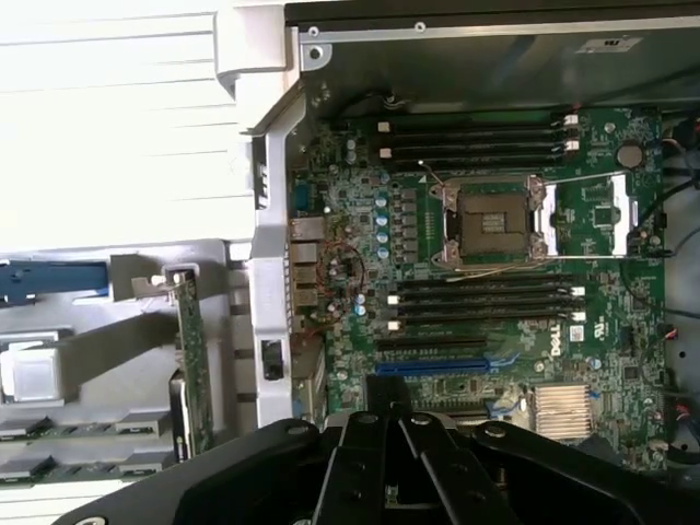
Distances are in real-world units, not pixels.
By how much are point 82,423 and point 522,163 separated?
0.44 metres

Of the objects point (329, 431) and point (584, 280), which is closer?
point (329, 431)

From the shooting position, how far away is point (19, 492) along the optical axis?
0.38 meters

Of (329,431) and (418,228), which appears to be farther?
(418,228)

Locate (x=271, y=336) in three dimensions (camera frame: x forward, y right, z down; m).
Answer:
(0.209, -0.038, 0.033)

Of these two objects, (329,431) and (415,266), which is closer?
(329,431)

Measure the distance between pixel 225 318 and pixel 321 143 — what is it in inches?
6.76

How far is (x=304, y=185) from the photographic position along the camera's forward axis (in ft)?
1.17

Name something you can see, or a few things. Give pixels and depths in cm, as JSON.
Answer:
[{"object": "empty CPU socket", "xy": [492, 224], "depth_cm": 35.3}, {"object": "green motherboard", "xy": [361, 220], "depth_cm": 35.9}]

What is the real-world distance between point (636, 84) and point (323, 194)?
24.7 centimetres

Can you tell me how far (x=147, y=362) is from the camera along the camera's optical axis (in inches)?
14.57

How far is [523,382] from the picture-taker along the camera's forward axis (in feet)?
1.20

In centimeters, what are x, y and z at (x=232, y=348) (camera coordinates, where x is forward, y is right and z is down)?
(37.9, -10.3, 7.1)

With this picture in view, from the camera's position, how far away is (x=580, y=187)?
35.8 cm

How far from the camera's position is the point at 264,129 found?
0.22 metres

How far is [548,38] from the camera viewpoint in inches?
9.30

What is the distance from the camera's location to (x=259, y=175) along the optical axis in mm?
223

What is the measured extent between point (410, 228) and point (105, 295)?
0.842 ft
